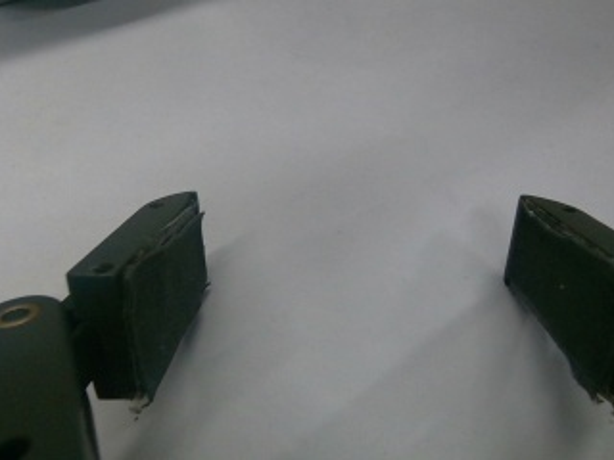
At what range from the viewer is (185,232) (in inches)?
3.15

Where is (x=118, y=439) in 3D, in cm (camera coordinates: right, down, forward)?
(-3.9, 4.3, 8.7)

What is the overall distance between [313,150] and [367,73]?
0.143ft

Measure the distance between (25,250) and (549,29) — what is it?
203mm

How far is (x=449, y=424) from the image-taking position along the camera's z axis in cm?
8.6

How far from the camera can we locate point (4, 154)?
0.435 feet

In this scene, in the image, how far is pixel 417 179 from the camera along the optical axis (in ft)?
0.404

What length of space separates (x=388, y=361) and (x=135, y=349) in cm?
5.5

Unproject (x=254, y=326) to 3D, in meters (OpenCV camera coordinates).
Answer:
(-0.012, 0.023, 0.099)

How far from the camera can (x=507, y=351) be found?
9.4 cm

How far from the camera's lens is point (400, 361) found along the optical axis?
94 mm

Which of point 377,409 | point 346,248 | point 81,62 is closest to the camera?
point 377,409

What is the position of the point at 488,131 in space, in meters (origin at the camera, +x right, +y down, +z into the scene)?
(0.060, -0.033, 0.134)

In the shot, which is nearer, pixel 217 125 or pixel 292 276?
pixel 292 276

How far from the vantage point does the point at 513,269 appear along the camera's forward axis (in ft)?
0.322

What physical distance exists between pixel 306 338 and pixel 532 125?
4.10 inches

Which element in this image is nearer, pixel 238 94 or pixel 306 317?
pixel 306 317

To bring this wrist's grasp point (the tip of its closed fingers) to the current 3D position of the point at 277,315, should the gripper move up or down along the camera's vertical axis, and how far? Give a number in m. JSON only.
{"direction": "down", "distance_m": 0.025}

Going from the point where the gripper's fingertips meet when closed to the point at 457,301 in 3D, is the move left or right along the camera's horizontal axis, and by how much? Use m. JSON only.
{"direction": "right", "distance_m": 0.026}

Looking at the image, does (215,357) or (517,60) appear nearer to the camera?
(215,357)

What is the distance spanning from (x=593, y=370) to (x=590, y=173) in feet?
0.273

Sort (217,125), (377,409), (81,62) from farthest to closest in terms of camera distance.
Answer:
(81,62) → (217,125) → (377,409)

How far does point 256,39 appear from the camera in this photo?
0.541 feet

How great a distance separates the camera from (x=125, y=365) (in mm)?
64

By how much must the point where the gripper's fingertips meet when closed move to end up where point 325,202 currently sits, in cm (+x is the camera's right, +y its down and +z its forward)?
(-0.5, -0.3, 1.2)

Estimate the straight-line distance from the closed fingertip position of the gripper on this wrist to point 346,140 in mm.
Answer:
35

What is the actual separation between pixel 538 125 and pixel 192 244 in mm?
119
